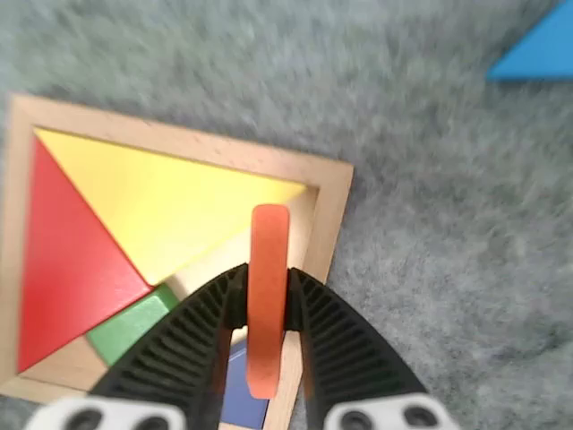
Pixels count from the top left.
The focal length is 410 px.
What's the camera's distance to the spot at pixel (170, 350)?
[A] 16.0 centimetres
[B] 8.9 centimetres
[B] 8.9 centimetres
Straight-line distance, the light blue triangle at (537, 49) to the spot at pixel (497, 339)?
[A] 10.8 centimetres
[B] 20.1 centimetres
[A] 10.8 centimetres
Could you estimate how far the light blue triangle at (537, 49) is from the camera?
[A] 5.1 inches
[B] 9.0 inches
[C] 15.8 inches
[A] 5.1 inches
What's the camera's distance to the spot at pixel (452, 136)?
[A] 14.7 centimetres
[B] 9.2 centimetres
[A] 14.7 centimetres
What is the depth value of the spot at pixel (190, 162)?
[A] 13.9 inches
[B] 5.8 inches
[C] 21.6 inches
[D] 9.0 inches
[B] 5.8 inches
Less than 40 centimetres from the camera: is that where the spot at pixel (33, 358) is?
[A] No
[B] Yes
[B] Yes
